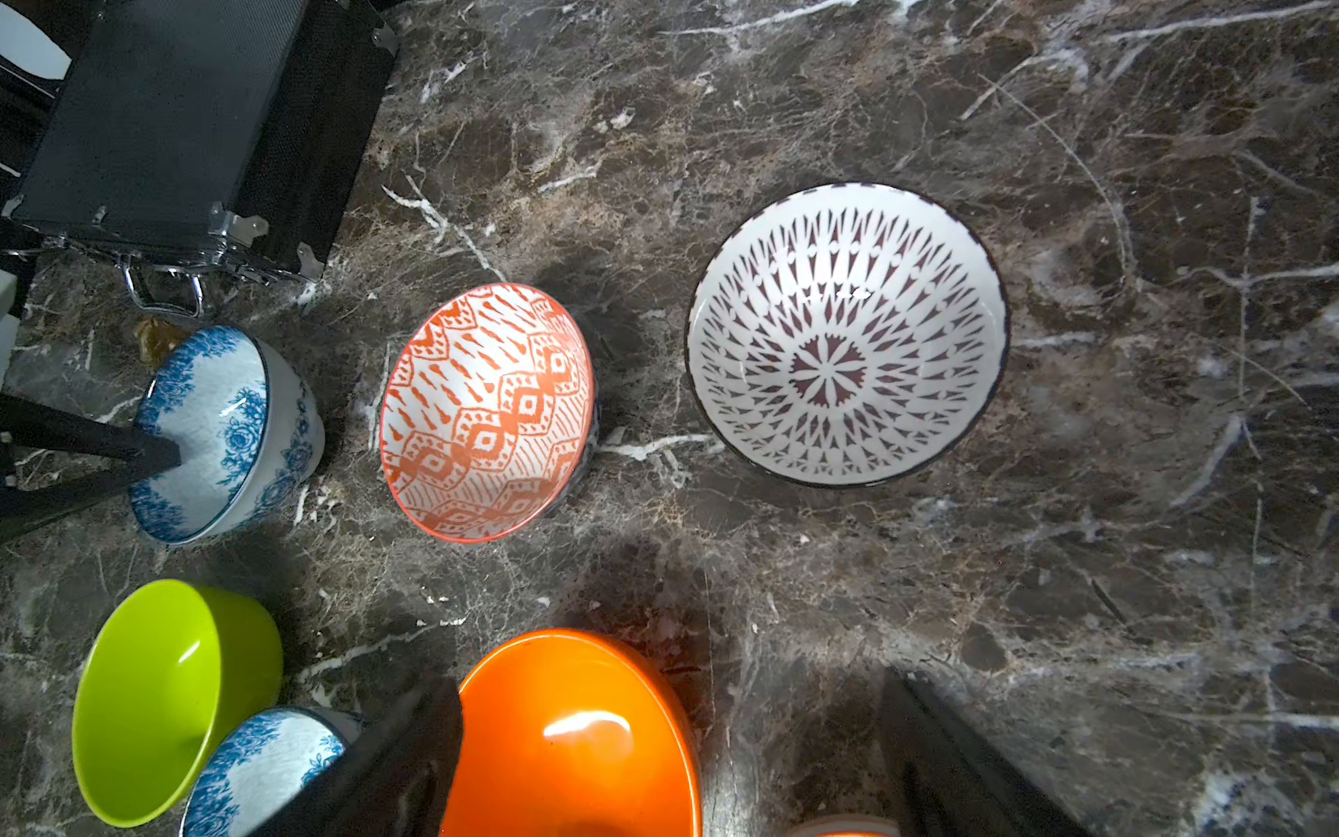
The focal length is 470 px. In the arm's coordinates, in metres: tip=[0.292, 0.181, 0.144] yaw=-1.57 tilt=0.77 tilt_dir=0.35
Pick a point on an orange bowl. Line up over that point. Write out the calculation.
Orange bowl: pixel (580, 739)
Going straight down, the gripper lands at: (757, 618)
Gap right in the picture ≈ -0.081 m
Gap up in the picture ≈ -0.052 m
Picture right, in the arm's axes = (cos(yaw), sin(yaw)) = (cos(-1.57), sin(-1.57)) = (0.001, -1.000)
Picture up, in the arm's axes = (-sin(yaw), cos(yaw)) = (1.000, 0.001)
Move = gap right × picture right + gap up × picture up = -0.081 × (0.001, -1.000) + (-0.052) × (1.000, 0.001) = (-0.052, 0.081) m
Target = tip + move = (0.292, 0.181) + (-0.052, 0.081) = (0.240, 0.262) m
Distance to move = √((-0.052)² + 0.081²) = 0.096 m
Lined up to begin with (within 0.02 m)? 0.096 ≥ 0.02, so no
